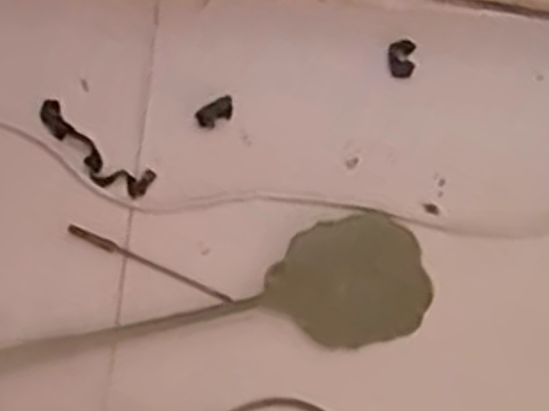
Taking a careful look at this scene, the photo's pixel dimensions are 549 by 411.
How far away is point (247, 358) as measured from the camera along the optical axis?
1.113 meters

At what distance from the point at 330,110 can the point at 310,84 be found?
0.042m

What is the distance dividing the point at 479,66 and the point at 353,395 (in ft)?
1.417

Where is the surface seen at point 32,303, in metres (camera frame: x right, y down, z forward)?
(-0.255, 0.103, 1.127)

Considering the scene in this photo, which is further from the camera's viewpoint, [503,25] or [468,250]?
[503,25]

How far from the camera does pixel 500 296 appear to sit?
1142 mm

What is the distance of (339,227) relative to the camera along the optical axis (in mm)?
1163

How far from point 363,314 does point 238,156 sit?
0.229 metres

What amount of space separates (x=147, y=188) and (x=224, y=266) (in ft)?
0.408

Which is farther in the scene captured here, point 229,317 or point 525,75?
point 525,75

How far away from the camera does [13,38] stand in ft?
4.075

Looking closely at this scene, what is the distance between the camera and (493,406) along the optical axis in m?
1.097

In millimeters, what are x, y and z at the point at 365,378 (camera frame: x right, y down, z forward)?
(94, 178, 1109)

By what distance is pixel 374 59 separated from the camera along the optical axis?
1.266 meters

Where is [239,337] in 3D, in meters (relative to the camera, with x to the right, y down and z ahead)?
(-0.036, 0.138, 1.120)

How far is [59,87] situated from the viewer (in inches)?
47.81

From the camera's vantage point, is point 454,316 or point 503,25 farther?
point 503,25

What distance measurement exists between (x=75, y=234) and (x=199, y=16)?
1.057 ft

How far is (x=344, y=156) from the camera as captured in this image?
1210 mm

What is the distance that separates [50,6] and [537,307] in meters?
0.664

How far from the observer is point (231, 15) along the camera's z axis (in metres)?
1.293
